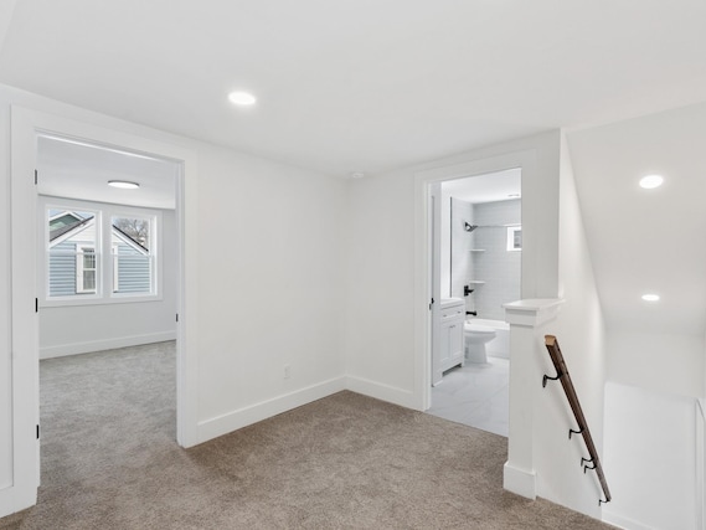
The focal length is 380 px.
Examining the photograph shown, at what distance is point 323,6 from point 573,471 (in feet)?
11.9

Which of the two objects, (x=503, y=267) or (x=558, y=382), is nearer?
(x=558, y=382)

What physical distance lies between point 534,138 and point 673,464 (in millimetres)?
4399

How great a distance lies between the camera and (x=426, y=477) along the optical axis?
2446 millimetres

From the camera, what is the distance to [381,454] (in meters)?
2.71

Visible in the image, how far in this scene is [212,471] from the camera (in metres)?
2.45

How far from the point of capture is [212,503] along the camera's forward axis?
7.01 ft

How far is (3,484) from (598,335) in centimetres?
489

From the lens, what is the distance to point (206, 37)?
5.12 ft

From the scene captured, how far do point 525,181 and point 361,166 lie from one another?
58.0 inches

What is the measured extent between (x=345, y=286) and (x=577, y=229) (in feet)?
7.30

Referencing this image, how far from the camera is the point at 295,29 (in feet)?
4.98

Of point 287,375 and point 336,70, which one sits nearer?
point 336,70

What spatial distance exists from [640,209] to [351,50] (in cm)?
263

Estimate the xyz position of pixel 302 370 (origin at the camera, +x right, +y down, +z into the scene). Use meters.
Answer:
(-0.50, 1.03, 3.69)

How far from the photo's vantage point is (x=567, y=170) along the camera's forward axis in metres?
2.78

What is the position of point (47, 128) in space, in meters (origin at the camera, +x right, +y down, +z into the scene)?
(-1.77, -0.79, 2.14)

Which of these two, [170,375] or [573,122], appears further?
[170,375]

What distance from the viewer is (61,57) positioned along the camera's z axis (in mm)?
1713

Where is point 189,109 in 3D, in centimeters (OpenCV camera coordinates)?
(-101, -95, 230)

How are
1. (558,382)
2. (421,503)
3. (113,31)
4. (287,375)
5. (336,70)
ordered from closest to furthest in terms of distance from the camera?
1. (113,31)
2. (336,70)
3. (421,503)
4. (558,382)
5. (287,375)

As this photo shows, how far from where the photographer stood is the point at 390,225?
3.78 m

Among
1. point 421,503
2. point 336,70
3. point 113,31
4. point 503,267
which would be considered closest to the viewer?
point 113,31
